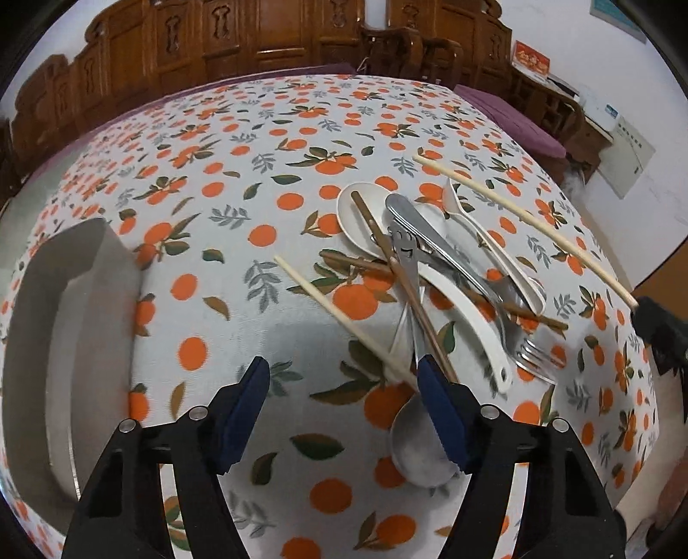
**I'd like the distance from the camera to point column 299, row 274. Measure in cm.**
Point column 299, row 274 has a depth from the camera of 16.9cm.

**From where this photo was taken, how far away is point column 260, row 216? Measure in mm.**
Point column 260, row 216 has a depth from the camera of 193mm.

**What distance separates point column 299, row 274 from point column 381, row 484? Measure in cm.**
Measured point to point, point column 299, row 274 and point column 381, row 484 are 13.5cm apart.

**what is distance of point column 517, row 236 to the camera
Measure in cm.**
From the viewpoint of this photo, point column 517, row 236 is 20.9cm away.

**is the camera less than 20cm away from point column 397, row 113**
no

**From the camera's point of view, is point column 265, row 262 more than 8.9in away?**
no

